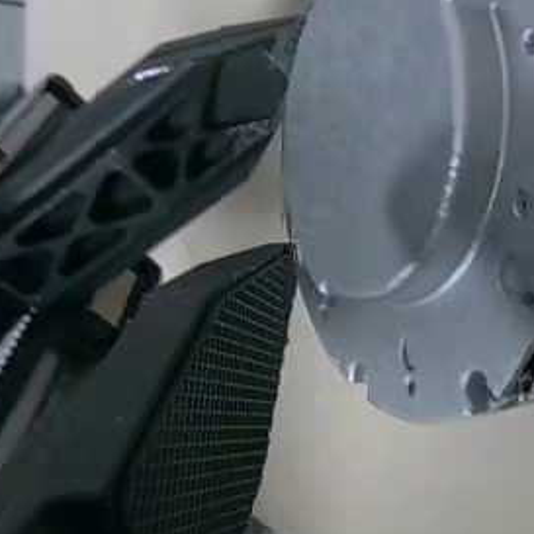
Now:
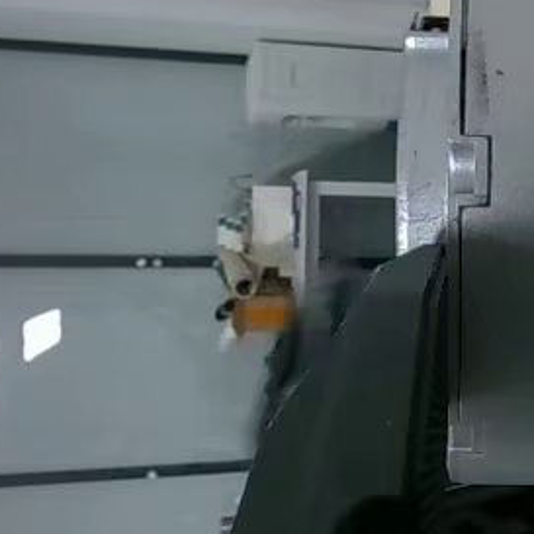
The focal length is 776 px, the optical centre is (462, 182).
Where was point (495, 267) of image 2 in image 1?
moved
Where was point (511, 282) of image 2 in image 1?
moved
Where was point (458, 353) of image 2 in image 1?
on the gripper
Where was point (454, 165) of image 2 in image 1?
moved
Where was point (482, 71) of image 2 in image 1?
moved
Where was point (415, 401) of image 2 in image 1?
on the gripper
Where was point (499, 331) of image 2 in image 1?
moved
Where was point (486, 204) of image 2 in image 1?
moved
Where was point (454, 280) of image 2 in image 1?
on the gripper
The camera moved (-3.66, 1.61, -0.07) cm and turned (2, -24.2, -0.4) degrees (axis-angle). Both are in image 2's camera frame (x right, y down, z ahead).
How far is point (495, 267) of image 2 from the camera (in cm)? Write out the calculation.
In image 1: it moved, so can't triangulate
Estimated depth ≈ 9.1 cm
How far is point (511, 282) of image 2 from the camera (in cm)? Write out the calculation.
In image 1: it moved, so can't triangulate
Estimated depth ≈ 9.2 cm
